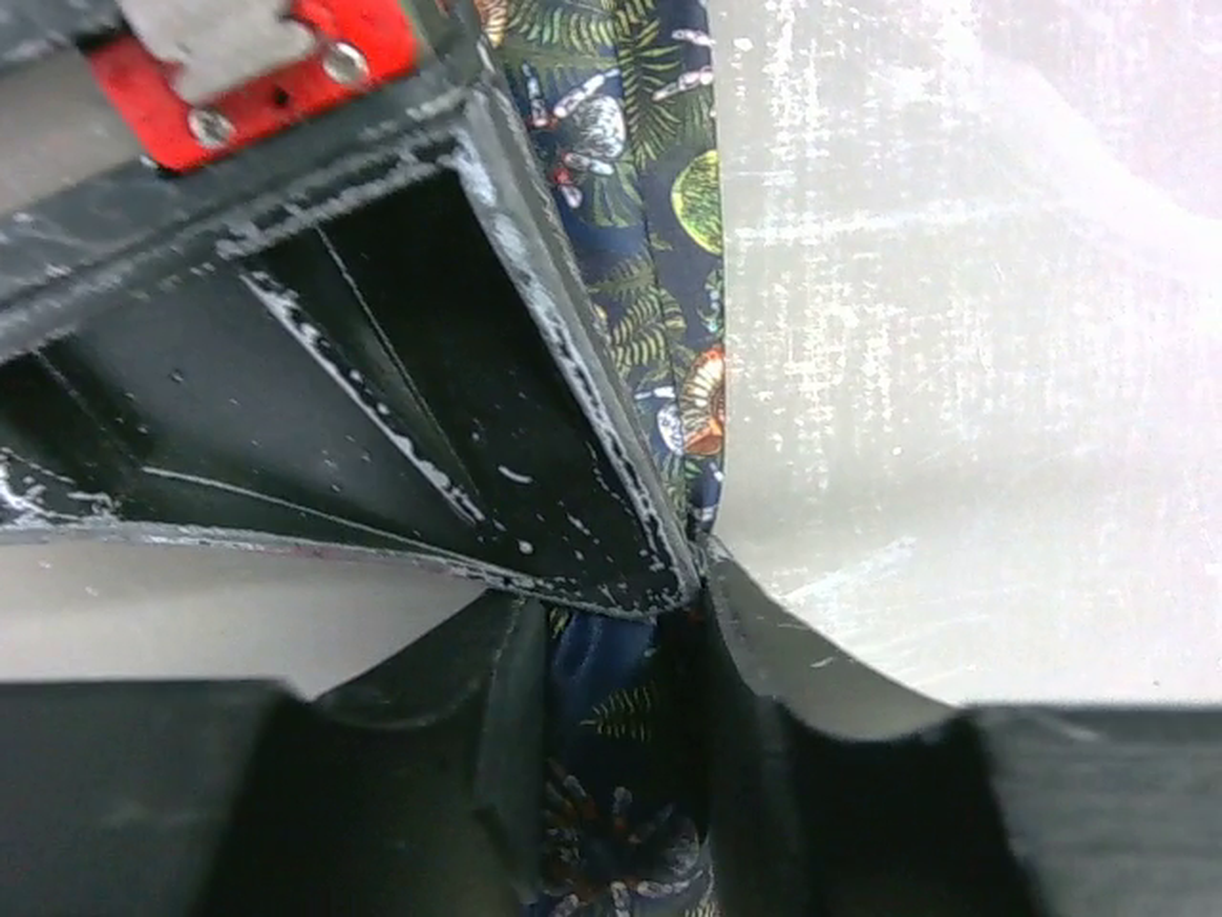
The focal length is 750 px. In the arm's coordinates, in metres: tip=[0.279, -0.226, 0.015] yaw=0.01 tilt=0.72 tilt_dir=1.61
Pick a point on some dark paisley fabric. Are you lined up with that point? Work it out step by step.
Dark paisley fabric: pixel (608, 75)
Going straight down, the gripper lands at: (625, 555)
Offset right in the image: about 0.000 m
Offset up in the image: about 0.079 m
Image right, in the arm's axes = (cos(yaw), sin(yaw)) = (cos(0.01), sin(0.01)) = (1.000, 0.010)
Image up, in the arm's axes = (-sin(yaw), cos(yaw)) = (-0.010, 1.000)
Move = offset right * image right + offset up * image up = 0.000 * (1.000, 0.010) + 0.079 * (-0.010, 1.000) = (-0.001, 0.079) m
Target = tip + move = (0.279, -0.226) + (-0.001, 0.079) = (0.278, -0.147) m
Length of the move = sqrt((-0.001)^2 + 0.079^2) = 0.079 m
Lined up (within 0.02 m)? 0.079 >= 0.02, so no
